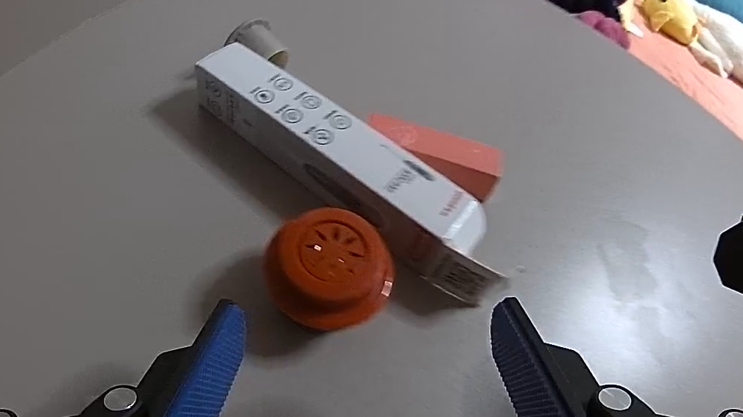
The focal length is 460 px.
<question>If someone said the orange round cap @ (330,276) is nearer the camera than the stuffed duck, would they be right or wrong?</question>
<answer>right</answer>
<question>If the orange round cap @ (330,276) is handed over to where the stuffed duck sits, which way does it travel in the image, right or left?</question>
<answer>right</answer>
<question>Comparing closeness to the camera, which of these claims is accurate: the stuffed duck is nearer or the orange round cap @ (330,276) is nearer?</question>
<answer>the orange round cap is nearer</answer>
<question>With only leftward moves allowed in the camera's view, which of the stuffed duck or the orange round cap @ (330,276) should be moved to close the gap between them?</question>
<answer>the stuffed duck</answer>
